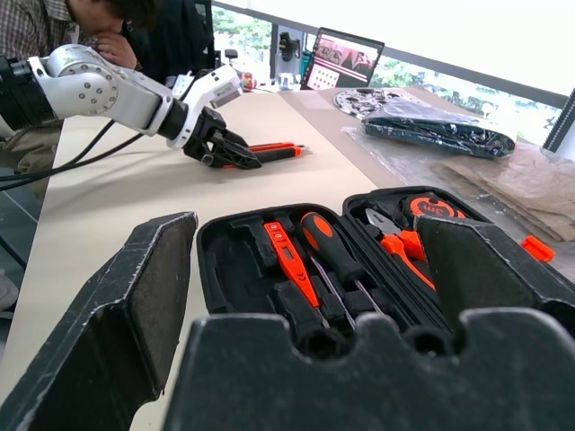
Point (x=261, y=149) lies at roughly 50 cm from the camera.
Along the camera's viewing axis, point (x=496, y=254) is 7 cm out.
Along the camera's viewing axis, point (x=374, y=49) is 95 cm out.
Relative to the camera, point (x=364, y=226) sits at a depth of 34 cm.
